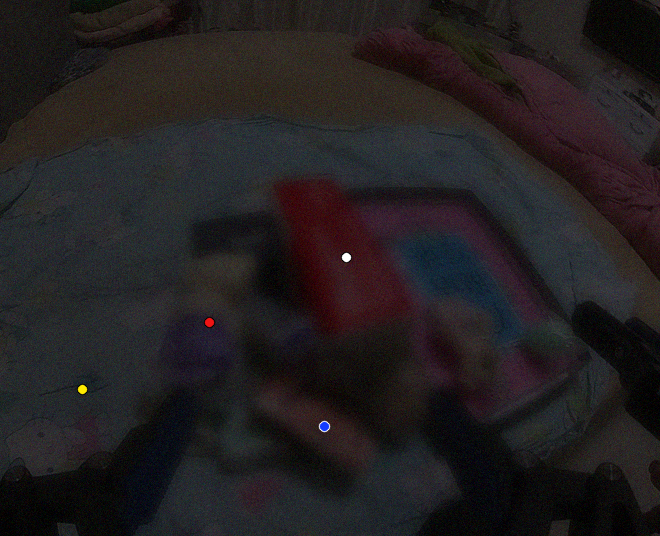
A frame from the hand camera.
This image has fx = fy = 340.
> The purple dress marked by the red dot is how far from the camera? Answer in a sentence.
From the lens, the purple dress marked by the red dot is about 21 cm away.
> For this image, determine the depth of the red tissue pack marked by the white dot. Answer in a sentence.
The red tissue pack marked by the white dot is at a depth of 26 cm.
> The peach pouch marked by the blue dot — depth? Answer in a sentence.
The peach pouch marked by the blue dot is at a depth of 21 cm.
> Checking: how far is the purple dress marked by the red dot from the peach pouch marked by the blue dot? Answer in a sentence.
A straight line from the purple dress marked by the red dot to the peach pouch marked by the blue dot would be 10 cm long.
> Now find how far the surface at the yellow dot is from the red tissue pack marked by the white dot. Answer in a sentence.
The 3D distance between the red tissue pack marked by the white dot and the surface at the yellow dot comes to 26 cm.
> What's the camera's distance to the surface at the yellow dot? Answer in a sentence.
The camera is separated from the surface at the yellow dot by 22 cm.
